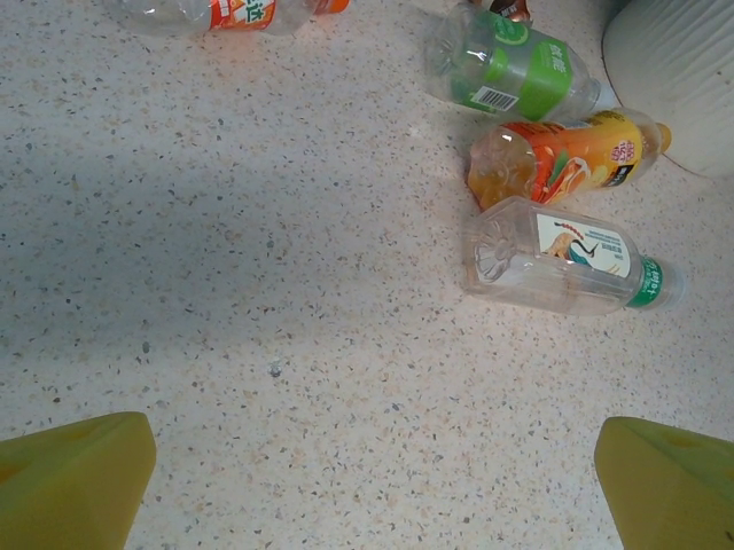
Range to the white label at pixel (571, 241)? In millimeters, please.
about 269 millimeters
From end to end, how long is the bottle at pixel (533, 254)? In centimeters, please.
about 16.3 centimeters
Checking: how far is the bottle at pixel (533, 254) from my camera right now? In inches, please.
about 10.0 inches
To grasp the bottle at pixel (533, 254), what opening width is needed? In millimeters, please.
about 68 millimeters
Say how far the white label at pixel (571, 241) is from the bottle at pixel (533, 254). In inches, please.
about 1.3 inches
